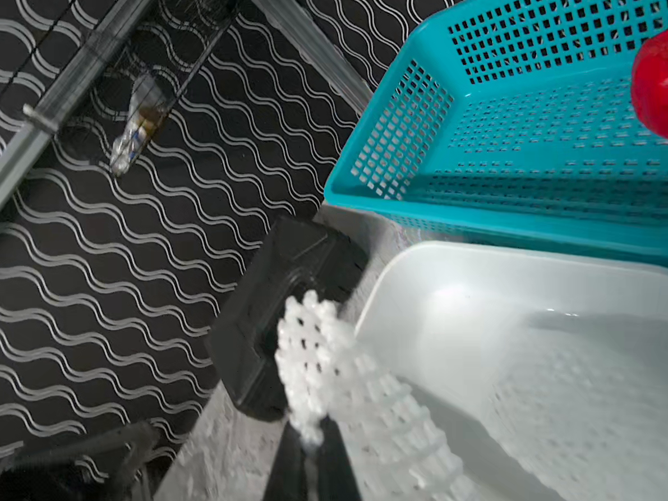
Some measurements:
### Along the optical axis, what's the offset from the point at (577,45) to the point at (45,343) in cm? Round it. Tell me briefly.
By about 15 centimeters.

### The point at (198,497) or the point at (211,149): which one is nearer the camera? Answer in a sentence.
It looks like the point at (198,497) is nearer.

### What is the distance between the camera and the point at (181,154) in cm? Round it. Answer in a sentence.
The depth is 58 centimeters.

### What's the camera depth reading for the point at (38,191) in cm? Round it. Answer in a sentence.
Its depth is about 49 centimeters.

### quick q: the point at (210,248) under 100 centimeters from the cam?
yes

